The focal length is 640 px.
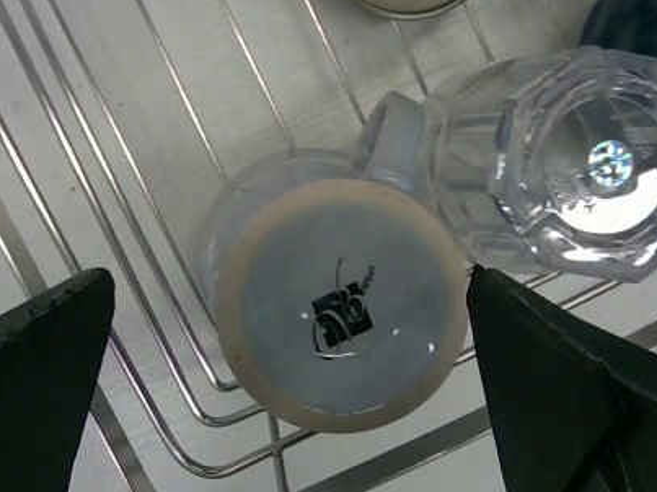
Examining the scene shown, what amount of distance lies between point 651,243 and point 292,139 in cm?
15.1

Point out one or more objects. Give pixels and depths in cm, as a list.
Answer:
- upturned pale mug (343, 303): 16.3 cm
- rack (33, 59): 26.2 cm

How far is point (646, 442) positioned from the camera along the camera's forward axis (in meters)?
0.078

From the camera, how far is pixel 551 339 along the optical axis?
105 millimetres

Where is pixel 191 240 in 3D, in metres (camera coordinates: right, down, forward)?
(-0.060, -0.003, 0.276)

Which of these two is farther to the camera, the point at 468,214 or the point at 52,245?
the point at 52,245

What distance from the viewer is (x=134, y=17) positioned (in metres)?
0.263

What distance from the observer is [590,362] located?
0.092m

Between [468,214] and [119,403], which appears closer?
[468,214]

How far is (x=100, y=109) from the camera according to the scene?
0.267 metres

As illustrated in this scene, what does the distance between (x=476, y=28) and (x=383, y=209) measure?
0.505ft

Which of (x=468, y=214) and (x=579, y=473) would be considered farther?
(x=468, y=214)

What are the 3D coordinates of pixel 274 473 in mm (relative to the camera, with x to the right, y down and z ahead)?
(-24, 101, 288)

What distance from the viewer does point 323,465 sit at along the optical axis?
29.2 centimetres

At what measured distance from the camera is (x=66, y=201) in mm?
270

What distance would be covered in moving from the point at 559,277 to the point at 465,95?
0.117m

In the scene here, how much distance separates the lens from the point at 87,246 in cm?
27.3

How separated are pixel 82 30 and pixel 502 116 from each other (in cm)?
18.4
